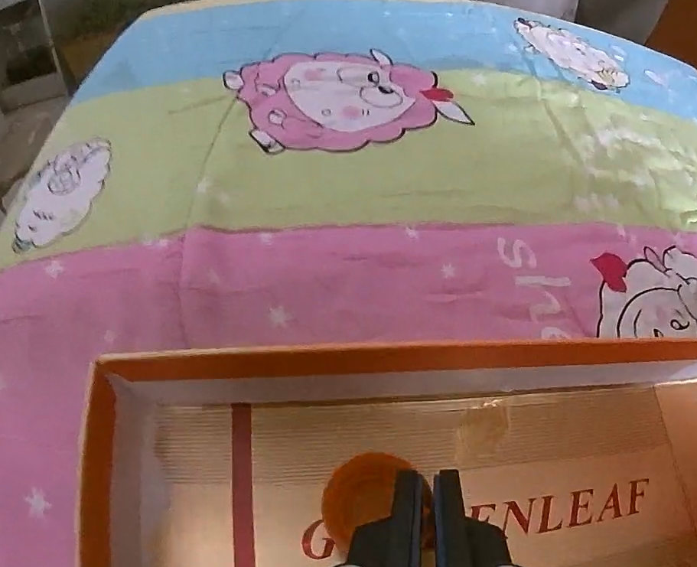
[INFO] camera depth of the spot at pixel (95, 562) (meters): 0.090
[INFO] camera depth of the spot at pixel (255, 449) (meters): 0.130
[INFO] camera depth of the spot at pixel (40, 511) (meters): 0.117
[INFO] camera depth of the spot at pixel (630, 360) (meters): 0.129
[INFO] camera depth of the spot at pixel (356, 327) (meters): 0.159
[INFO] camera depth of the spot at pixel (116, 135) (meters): 0.223
